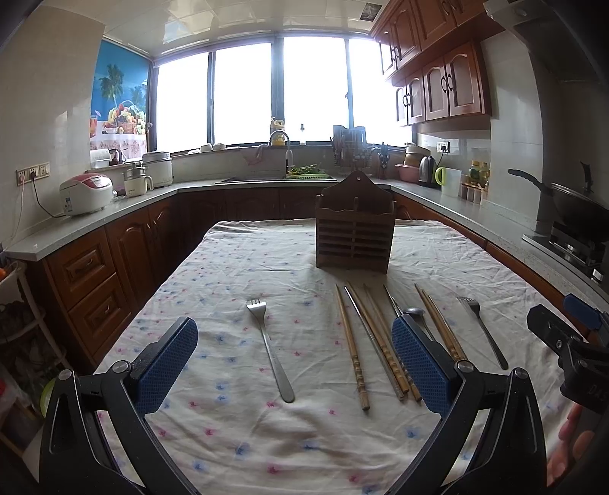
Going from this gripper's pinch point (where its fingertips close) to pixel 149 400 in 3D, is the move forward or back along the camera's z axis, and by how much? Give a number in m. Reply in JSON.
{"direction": "back", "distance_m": 0.072}

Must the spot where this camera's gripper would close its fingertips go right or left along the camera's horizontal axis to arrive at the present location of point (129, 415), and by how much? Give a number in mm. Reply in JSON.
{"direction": "left", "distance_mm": 45}

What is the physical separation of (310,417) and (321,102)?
7.455 ft

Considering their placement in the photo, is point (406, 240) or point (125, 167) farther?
point (125, 167)

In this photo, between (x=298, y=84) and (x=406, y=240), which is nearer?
(x=406, y=240)

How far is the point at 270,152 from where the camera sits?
6.037 feet

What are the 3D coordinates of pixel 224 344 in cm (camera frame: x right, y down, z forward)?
(-8.5, 11.6, 26.5)

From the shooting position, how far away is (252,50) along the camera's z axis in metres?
1.657

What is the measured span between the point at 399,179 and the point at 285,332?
1859 mm

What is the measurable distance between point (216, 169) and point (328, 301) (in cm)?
191.3

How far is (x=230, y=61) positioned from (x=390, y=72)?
4.930ft

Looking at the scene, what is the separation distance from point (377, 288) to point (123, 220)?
114.2 cm

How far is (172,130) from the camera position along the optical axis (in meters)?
1.967

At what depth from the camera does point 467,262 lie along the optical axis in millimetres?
448

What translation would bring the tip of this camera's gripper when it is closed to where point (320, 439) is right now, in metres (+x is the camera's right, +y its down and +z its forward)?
(0.024, 0.127, 0.021)

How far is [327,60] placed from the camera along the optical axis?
1681 millimetres

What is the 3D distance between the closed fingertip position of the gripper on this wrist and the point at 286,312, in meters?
0.205

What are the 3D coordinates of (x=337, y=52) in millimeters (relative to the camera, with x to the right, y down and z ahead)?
(424, -1896, 1637)

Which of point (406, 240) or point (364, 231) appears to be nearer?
point (364, 231)

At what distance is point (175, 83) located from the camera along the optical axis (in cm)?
176.1

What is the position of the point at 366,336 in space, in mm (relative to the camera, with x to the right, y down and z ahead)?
(94, 110, 277)

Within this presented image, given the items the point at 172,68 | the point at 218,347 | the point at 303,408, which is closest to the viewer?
the point at 303,408

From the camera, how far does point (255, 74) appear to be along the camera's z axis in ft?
5.796

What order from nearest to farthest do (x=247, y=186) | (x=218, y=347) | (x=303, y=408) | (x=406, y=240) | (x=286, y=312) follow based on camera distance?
(x=303, y=408), (x=218, y=347), (x=286, y=312), (x=406, y=240), (x=247, y=186)

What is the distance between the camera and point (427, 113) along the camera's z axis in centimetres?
117.5

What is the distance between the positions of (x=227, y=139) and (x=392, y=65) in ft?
5.370

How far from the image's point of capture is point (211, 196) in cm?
146.1
